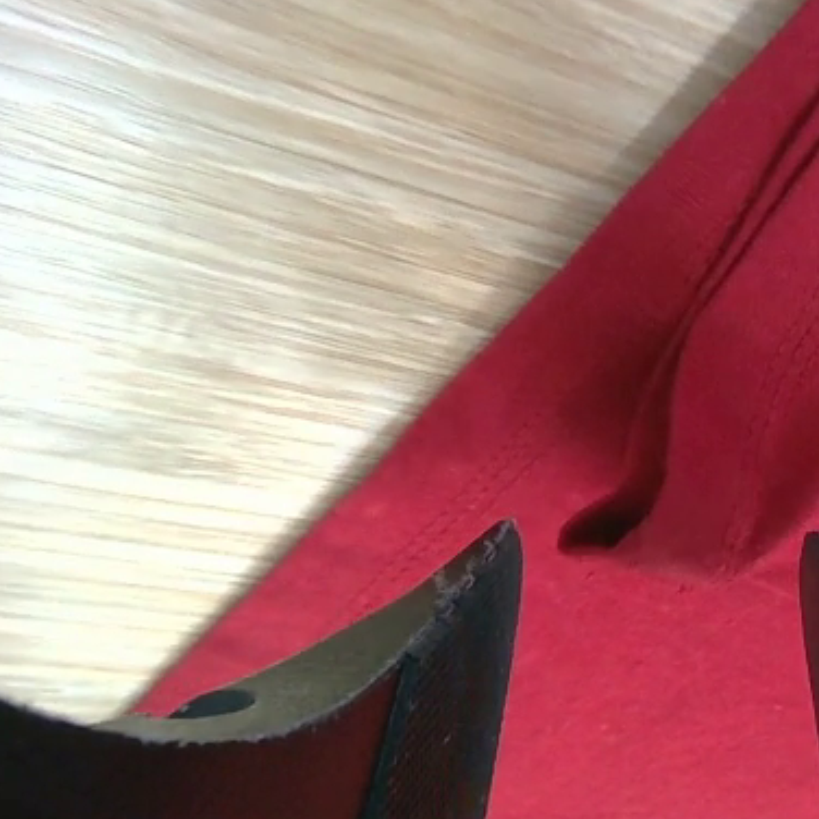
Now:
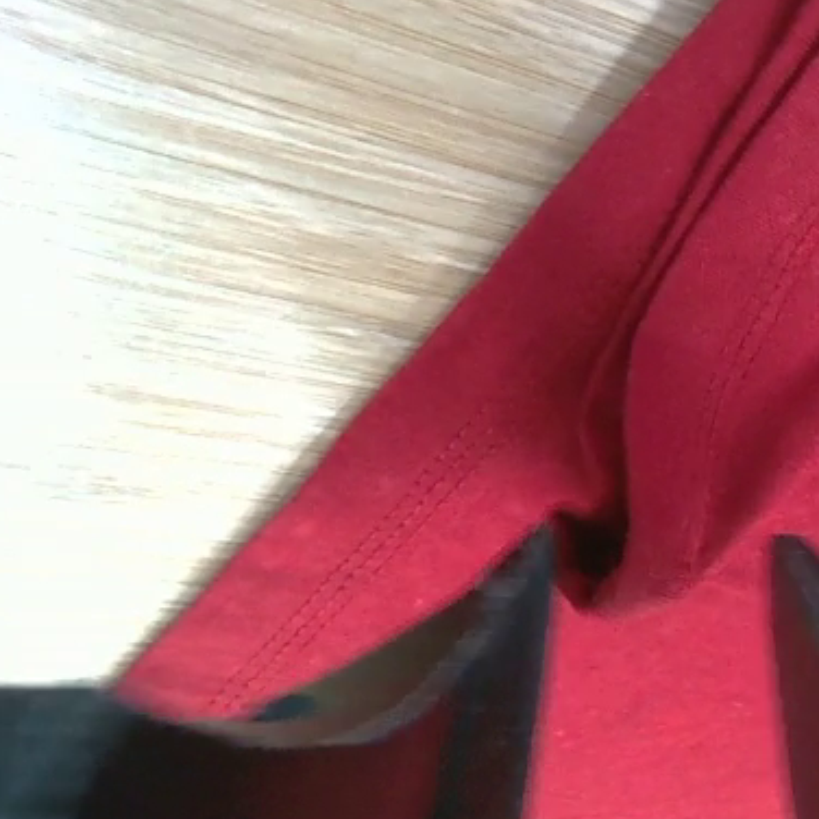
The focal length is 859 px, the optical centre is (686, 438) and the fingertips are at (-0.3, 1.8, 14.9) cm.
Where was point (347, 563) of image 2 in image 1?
[413, 544]
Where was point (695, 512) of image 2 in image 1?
[746, 508]
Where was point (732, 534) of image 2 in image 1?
[781, 534]
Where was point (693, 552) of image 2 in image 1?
[741, 547]
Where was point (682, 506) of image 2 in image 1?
[733, 501]
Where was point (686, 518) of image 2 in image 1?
[736, 513]
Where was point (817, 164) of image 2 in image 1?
out of view
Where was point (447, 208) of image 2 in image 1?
[528, 204]
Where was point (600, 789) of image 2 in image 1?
[638, 787]
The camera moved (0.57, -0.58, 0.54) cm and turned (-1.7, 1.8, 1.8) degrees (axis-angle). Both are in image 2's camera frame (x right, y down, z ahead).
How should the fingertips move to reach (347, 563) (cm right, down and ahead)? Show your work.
Same point in image 1: (413, 544)
Lens distortion: small
Corrected for the turn = (413, 544) rotated by (1.7, -1.8, -1.8) degrees = (387, 528)
Disparity in x = 387 - 347 = 40 px
Pixels from centre = 387 - 686 = -299 px
Depth = (focal length × move right - pixels from centre × move ahead) / disparity = (859 × 0.57 - (-299) × 0.54) / 40 = (489.63 - (-161.46)) / 40 = 651.09 / 40 = 16.3 cm
Right of the camera = (x - centre x) × depth / focal length = (347 - 686) × 16.3 / 859 = -6.4 cm
Down from the camera = (y - centre y) × depth / focal length = (563 - 438) × 16.3 / 859 = 2.4 cm
Offset = (right, down, depth) - fingertips = (-6.4, 2.4, 16.3) - (-0.3, 1.8, 14.9) = (-6.1, 0.6, 1.4) cm
Between the fingers? no
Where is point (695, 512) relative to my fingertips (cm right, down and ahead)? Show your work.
Same point in image 1: (746, 508)
Lens distortion: small
Corrected for the turn = (746, 508) rotated by (1.7, -1.8, -1.8) degrees = (721, 481)
Disparity in y = 481 - 512 = -31 px
Pixels from centre = 481 - 438 = 43 px
Depth = (focal length × move down - pixels from centre × move ahead) / disparity = (859 × (-0.58) - 43 × 0.54) / (-31) = (-498.22 - 23.22) / (-31) = -521.44 / (-31) = 16.8 cm
Right of the camera = (x - centre x) × depth / focal length = (695 - 686) × 16.8 / 859 = 0.2 cm
Down from the camera = (y - centre y) × depth / focal length = (512 - 438) × 16.8 / 859 = 1.4 cm
Offset = (right, down, depth) - fingertips = (0.2, 1.4, 16.8) - (-0.3, 1.8, 14.9) = (0.5, -0.4, 1.9) cm
Between the fingers? maybe
